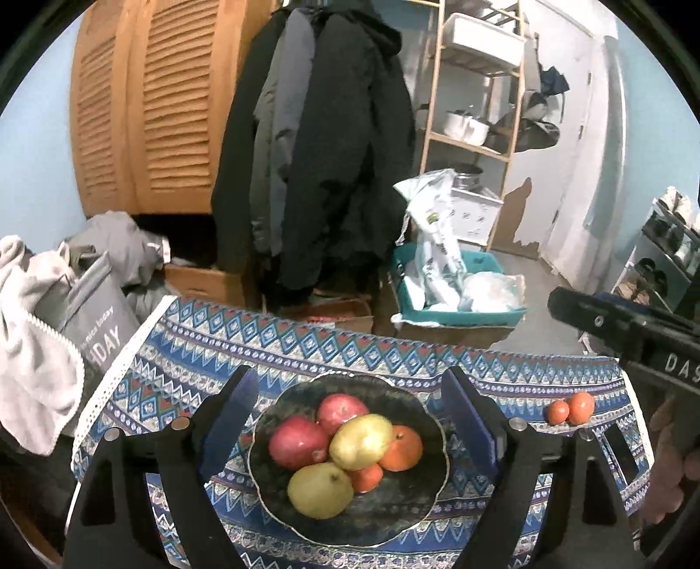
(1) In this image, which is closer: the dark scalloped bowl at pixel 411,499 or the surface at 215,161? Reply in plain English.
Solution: It's the dark scalloped bowl at pixel 411,499.
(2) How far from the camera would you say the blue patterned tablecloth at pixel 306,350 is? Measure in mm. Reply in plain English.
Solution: I'd estimate 434mm.
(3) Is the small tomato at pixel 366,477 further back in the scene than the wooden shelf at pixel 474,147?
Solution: no
